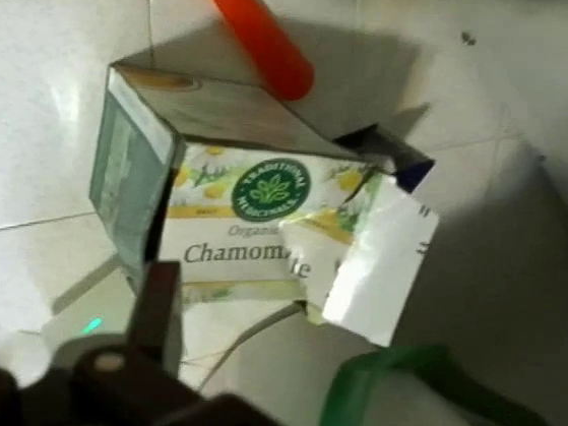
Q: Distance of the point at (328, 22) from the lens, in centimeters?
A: roughly 38 centimeters
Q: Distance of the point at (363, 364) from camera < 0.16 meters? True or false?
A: false
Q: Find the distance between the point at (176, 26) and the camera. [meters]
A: roughly 0.34 meters
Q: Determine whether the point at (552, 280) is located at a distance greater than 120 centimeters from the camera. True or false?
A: false
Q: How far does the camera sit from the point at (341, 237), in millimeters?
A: roughly 300 millimeters
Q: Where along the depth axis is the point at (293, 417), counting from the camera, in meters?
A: roughly 0.37 meters
